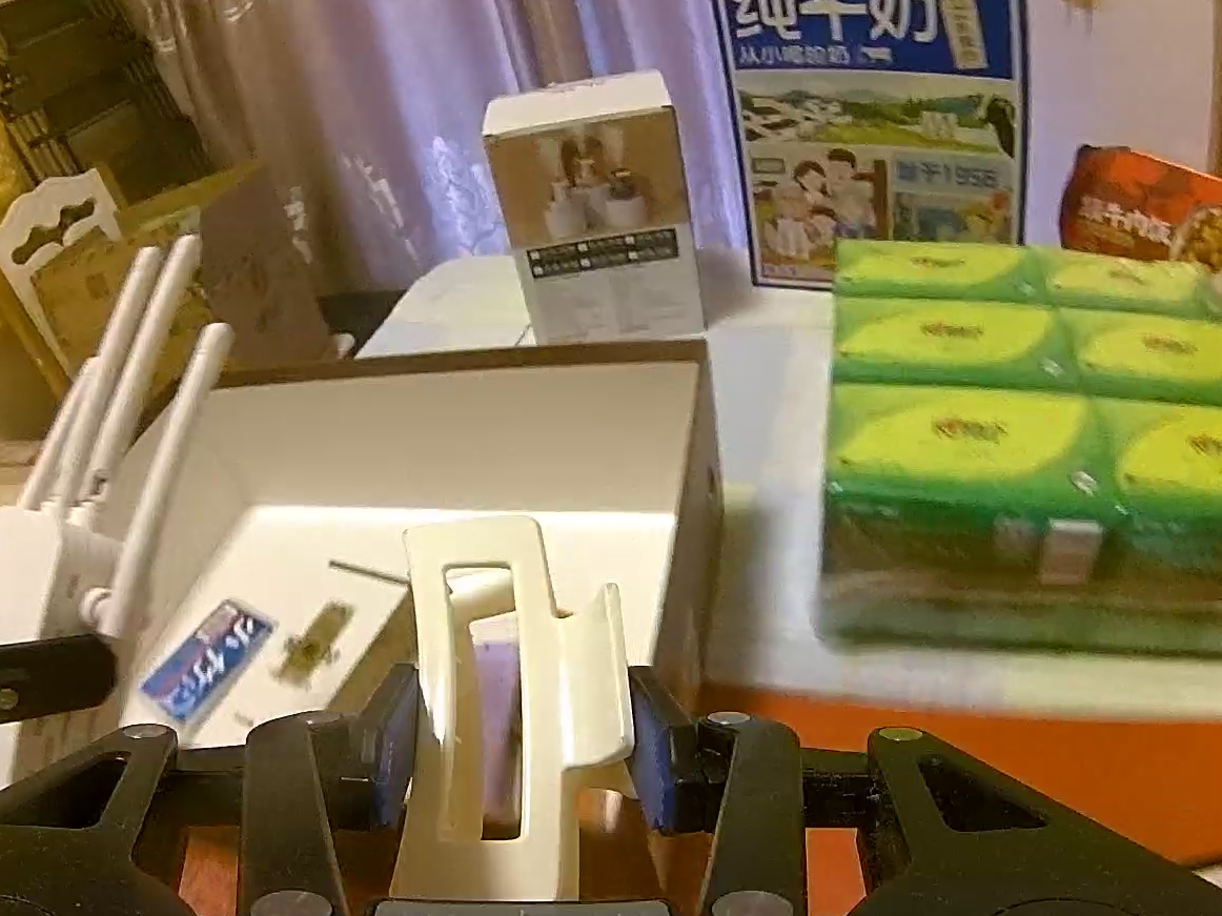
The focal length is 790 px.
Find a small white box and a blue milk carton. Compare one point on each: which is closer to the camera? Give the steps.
Small white box: pixel (589, 178), depth ≈ 51.3 cm
Blue milk carton: pixel (876, 64), depth ≈ 44.7 cm
Compare the depths: 44.7 < 51.3
Closer to the camera: blue milk carton
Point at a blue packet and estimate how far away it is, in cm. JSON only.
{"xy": [186, 686], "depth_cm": 38.7}
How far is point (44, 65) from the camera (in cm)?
135.2
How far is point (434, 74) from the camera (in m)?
1.468
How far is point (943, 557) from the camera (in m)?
0.296
